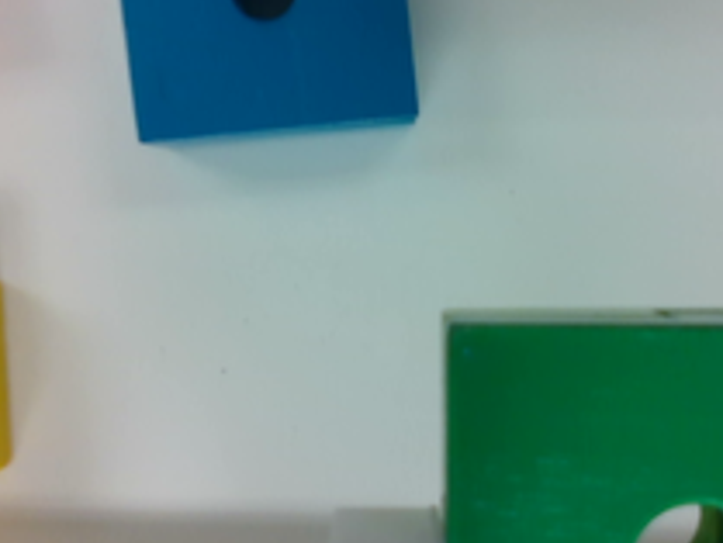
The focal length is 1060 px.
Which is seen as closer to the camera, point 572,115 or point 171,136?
point 171,136

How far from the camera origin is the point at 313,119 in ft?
0.85

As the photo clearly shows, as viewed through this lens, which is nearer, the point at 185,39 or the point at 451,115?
the point at 185,39

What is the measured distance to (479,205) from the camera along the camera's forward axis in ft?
0.95

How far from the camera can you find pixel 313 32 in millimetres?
257

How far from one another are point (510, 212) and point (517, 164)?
0.044ft

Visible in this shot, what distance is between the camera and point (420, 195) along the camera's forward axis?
28.9cm

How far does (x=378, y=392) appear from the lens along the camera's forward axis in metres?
0.29

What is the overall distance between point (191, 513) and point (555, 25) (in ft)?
0.55

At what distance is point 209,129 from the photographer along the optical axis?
26.0 centimetres

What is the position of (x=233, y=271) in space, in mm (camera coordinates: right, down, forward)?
(-35, 0, 293)

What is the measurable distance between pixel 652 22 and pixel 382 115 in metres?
0.08

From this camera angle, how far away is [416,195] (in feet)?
0.95

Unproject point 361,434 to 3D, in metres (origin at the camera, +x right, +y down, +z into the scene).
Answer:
(0.000, 0.045, 0.295)

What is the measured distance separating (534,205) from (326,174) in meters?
0.06

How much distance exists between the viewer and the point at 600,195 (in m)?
0.29

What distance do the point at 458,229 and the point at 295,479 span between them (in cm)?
8.2

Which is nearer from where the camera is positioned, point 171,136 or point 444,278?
point 171,136

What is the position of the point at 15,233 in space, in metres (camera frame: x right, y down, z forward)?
(-0.093, -0.010, 0.294)

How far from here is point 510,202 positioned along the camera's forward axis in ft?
0.95

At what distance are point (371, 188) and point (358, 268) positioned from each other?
0.073 ft
